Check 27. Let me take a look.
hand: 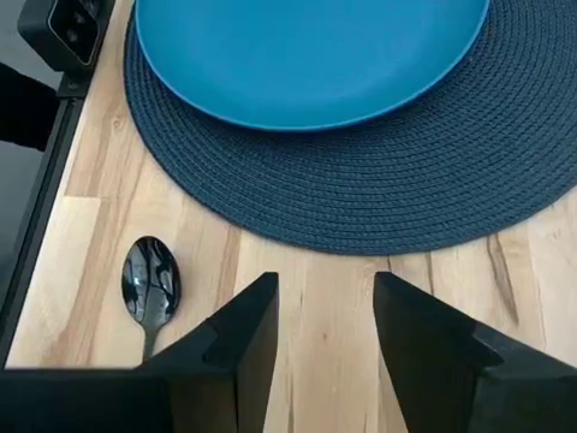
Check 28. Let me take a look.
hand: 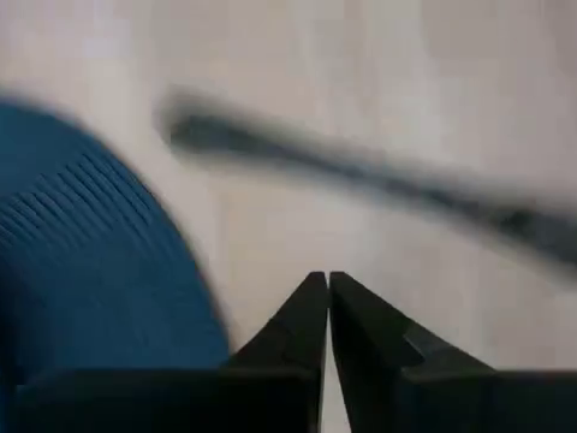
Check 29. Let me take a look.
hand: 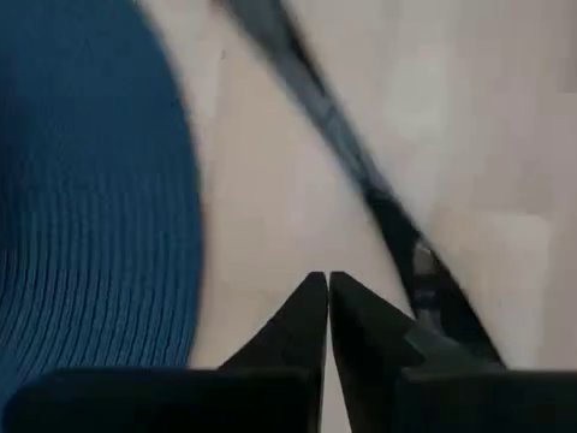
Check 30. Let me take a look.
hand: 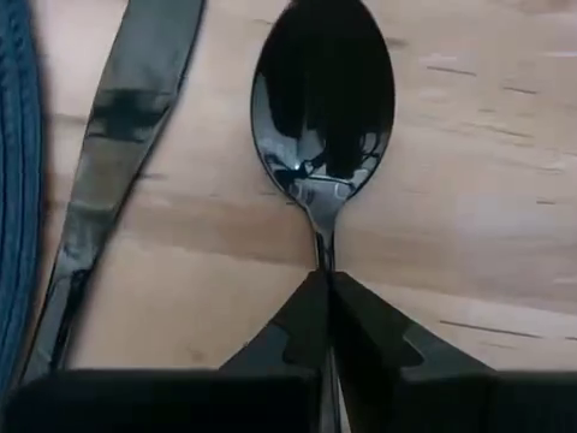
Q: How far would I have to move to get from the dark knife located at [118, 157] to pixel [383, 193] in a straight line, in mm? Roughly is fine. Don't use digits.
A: seventy-eight millimetres
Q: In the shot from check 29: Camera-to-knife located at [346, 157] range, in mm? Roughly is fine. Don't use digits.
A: one hundred fifty millimetres
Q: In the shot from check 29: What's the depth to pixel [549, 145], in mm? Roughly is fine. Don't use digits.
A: one hundred forty-one millimetres
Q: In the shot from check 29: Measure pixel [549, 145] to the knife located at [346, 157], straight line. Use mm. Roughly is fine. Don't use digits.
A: seventy-three millimetres
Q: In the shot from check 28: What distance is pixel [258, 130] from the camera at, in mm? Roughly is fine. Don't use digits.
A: one hundred sixty millimetres
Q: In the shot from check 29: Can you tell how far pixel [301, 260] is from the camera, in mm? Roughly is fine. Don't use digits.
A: one hundred fifty-three millimetres
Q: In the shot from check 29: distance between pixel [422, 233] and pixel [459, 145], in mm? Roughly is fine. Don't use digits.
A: thirty-five millimetres
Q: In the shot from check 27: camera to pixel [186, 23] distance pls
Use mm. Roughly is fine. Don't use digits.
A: three hundred seventeen millimetres
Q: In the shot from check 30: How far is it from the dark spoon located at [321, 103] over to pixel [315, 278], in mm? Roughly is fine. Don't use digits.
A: forty-seven millimetres
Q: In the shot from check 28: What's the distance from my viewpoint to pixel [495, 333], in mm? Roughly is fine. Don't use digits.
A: one hundred thirty millimetres
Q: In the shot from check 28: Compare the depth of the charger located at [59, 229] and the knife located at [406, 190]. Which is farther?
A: the charger
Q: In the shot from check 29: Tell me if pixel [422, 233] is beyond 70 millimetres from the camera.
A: yes
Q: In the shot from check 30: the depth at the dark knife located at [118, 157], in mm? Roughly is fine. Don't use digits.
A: one hundred eleven millimetres
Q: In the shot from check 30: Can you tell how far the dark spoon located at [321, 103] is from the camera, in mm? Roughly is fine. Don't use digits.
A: one hundred six millimetres
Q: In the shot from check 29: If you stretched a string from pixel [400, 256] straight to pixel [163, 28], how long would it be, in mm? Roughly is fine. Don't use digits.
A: one hundred thirty-two millimetres
